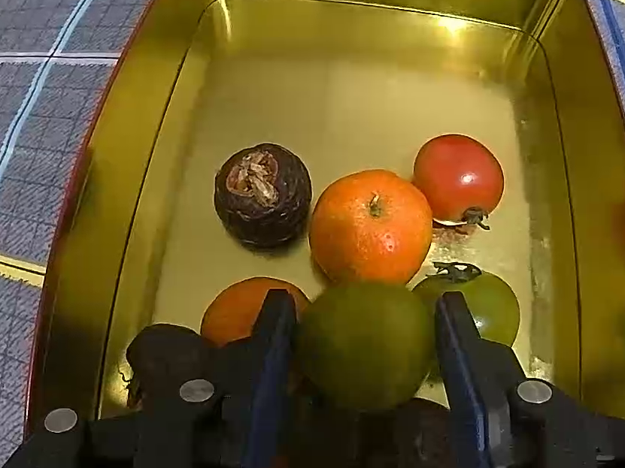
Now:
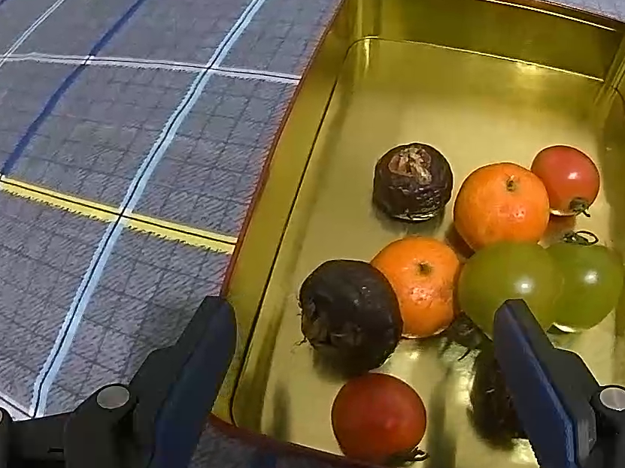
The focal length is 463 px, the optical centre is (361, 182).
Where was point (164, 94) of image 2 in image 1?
[6, 94]
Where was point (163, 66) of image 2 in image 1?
[7, 59]
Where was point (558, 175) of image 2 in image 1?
[448, 178]
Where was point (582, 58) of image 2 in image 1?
[497, 3]
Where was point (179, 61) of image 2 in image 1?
[23, 51]
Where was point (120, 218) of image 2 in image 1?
out of view
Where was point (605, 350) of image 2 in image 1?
hidden
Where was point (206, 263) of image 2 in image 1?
hidden
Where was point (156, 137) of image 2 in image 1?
out of view
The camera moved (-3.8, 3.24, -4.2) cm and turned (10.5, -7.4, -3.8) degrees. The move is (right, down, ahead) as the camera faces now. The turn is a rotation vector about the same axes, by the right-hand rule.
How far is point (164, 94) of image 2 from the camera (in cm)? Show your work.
Match in image 1: (6, 94)
Lens distortion: too large to triangulate
Depth ≈ 25.4 cm
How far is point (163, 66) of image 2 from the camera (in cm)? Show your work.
Match in image 1: (7, 59)
Lens distortion: too large to triangulate
Depth ≈ 26.9 cm
